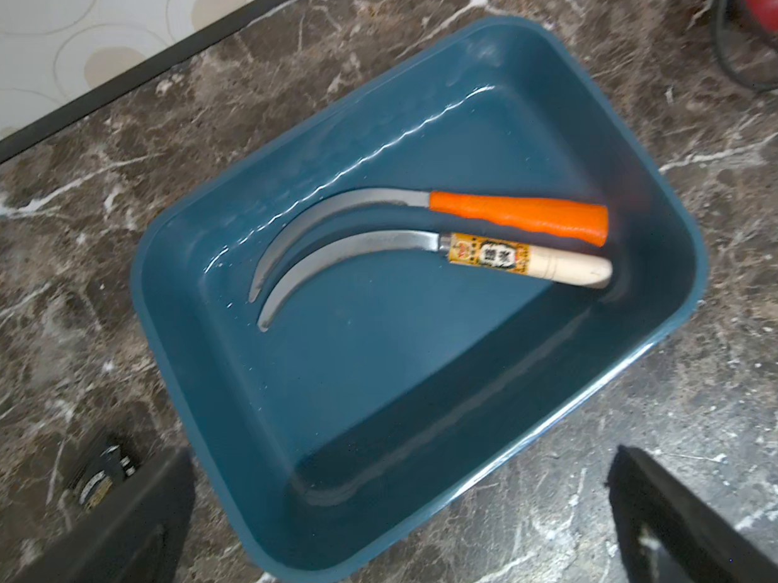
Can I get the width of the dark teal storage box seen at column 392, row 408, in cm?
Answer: 24.9
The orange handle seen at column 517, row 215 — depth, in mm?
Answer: 344
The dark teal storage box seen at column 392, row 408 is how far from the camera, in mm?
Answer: 329
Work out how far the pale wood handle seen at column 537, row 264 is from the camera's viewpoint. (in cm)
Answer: 32.9
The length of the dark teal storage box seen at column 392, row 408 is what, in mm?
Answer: 351
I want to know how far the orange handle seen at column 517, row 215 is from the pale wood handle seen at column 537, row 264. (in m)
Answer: 0.041
